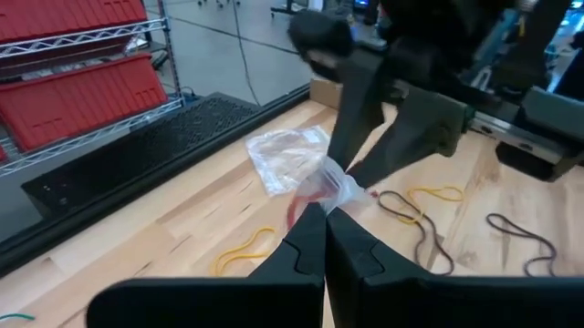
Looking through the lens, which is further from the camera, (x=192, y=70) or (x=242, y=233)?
(x=192, y=70)

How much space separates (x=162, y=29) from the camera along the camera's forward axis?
113.7cm

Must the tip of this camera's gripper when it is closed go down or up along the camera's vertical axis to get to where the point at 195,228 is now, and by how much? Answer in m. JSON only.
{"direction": "down", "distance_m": 0.058}

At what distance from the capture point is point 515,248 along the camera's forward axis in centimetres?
37.2

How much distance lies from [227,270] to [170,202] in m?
0.139

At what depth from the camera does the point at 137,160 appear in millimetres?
704

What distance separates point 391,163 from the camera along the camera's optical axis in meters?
0.171

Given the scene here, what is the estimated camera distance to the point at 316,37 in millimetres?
193

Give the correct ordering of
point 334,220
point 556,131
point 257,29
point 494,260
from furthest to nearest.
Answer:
point 257,29 → point 494,260 → point 556,131 → point 334,220

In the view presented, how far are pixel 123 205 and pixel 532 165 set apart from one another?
0.431 meters

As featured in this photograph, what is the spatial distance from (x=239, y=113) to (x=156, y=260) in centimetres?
64.8

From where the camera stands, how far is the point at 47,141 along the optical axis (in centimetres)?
101.7

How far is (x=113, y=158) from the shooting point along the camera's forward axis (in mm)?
705

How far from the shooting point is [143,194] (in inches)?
16.23

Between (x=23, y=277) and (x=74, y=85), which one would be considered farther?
(x=74, y=85)

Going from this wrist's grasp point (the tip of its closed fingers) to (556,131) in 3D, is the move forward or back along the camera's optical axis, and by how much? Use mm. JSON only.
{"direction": "forward", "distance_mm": 25}

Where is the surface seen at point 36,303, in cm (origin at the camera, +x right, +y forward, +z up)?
(-25.3, 28.8, -13.5)

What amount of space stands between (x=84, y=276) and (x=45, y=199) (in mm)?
396

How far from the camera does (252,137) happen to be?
1.780ft

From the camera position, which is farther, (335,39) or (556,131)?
(335,39)

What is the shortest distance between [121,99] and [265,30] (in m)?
3.267

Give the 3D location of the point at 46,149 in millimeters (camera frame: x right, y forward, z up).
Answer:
(-849, 1003, 59)

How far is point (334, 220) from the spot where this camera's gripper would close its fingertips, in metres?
0.021

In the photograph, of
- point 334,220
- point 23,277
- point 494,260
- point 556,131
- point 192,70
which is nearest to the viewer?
point 334,220

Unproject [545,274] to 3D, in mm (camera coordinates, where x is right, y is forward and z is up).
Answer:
(295, 344, -127)

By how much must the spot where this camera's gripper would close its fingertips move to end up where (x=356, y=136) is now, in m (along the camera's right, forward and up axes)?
(0.027, 0.070, 0.038)

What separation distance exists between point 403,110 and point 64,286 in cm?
36.5
